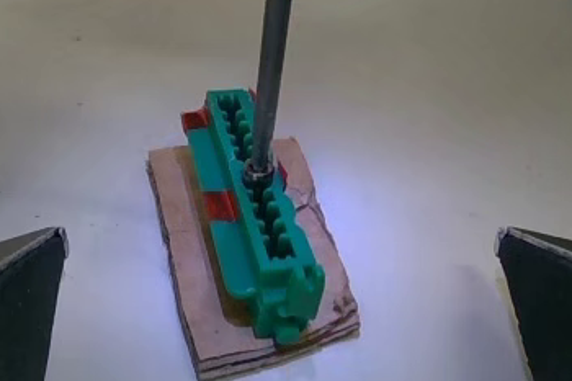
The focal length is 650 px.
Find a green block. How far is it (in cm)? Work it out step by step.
Location: (272, 272)
Edges: (211, 234), (290, 201)
Span in pixels = sqrt((290 - 211)^2 + (234 - 201)^2) = 86 px
Actual span ≈ 1.3 cm
Distance from the camera = focal length * actual span / span in pixels = 650 * 1.3 / 86 = 9.8 cm
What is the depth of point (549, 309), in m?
0.087
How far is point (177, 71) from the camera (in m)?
0.151
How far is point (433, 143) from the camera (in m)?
0.136
